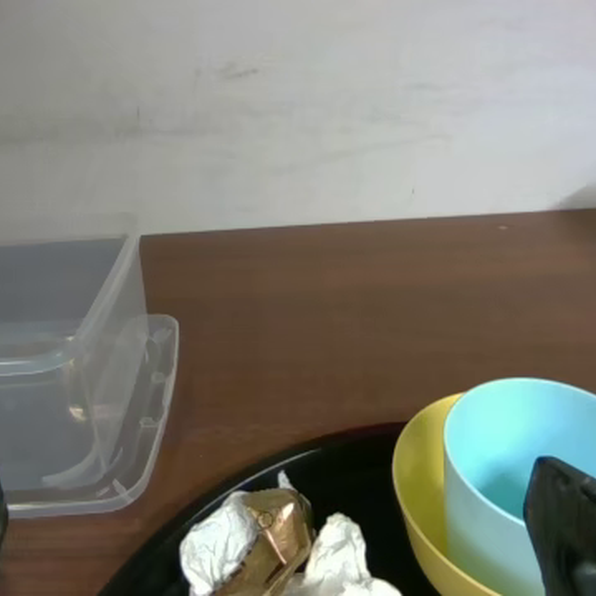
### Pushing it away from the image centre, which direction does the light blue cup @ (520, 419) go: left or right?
Right.

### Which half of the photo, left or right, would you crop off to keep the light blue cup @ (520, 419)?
Left.

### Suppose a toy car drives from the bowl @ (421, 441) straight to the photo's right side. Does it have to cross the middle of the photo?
No.

